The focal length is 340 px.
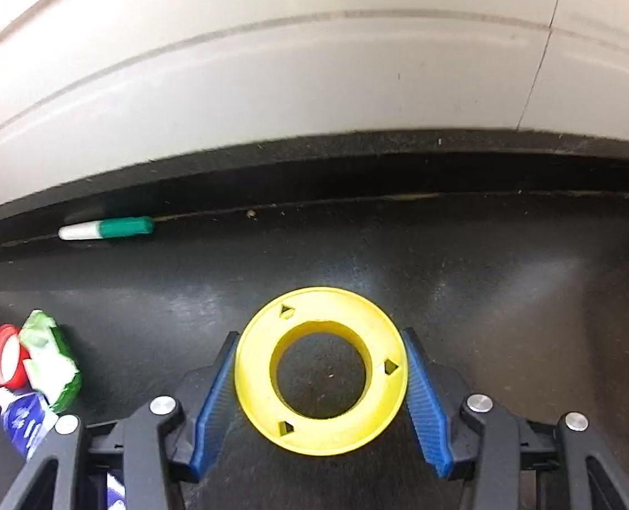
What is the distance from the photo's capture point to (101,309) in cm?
21.6

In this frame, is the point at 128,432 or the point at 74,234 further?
the point at 74,234

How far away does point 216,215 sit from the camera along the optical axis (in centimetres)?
23.2

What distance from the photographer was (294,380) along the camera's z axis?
0.577 feet

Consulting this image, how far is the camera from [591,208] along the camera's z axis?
0.610 feet

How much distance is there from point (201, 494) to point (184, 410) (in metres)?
0.126

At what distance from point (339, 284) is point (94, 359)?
0.179 metres

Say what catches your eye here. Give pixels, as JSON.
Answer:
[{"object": "yellow plastic ring", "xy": [320, 369]}]

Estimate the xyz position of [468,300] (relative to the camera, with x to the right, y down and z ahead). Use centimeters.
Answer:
(8.6, 2.5, 17.8)

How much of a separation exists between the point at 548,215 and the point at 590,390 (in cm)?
11.7

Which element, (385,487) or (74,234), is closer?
(385,487)

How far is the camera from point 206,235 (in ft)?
0.742

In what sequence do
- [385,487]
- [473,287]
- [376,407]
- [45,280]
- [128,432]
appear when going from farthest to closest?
[45,280] → [473,287] → [385,487] → [376,407] → [128,432]

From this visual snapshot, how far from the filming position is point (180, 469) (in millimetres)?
61

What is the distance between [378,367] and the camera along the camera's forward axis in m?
0.102

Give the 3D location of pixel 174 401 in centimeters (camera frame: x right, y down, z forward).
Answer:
(-3.5, 3.7, 7.5)

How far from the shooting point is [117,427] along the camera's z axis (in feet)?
0.228

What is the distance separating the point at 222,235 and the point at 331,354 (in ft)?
0.350
